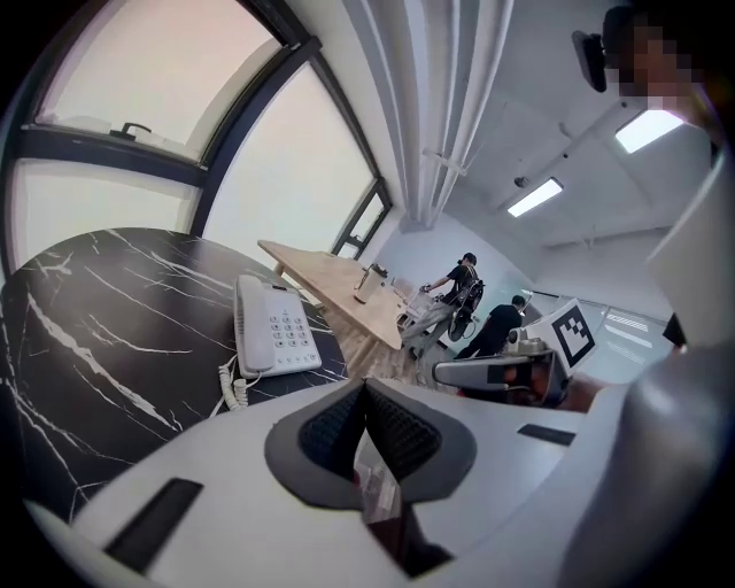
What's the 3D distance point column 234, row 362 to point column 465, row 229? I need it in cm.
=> Approximately 406.2 centimetres.
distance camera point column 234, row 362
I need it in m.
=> It's roughly 0.238 metres from the lens.
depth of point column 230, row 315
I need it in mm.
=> Roughly 318 millimetres.
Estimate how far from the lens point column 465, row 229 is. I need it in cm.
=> I'd estimate 321.5 centimetres.
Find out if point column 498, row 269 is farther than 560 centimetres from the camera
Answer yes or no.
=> no
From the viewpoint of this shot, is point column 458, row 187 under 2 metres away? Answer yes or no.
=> no
